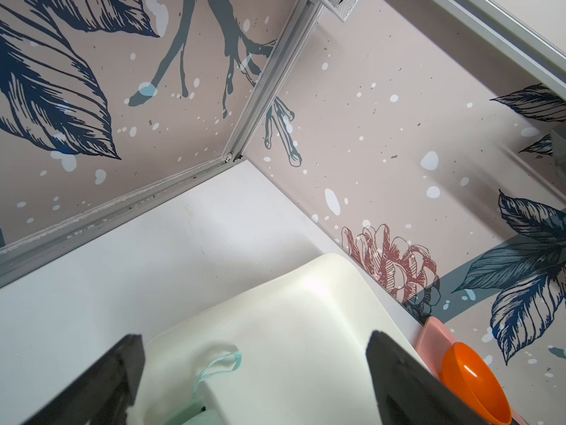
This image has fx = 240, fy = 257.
Prompt: Pixel (459, 59) is how far from the camera? Roughly is fine.
Response: 43 cm

Prompt: How far off is pixel (173, 77) from whoever took this picture? Roughly is fine.
Response: 31 cm

Prompt: Not the pixel distance, the real one: how far is pixel (328, 169) from pixel (459, 59)? Roughly is fine.
Response: 28 cm

Prompt: Camera distance of pixel (360, 212)? Roughly is fine.
Response: 59 cm

Prompt: the depth at pixel (24, 193)? Roughly is fine.
Response: 23 cm

Prompt: Distance from pixel (173, 77) to pixel (360, 212)? Roughly is fine.
Response: 47 cm

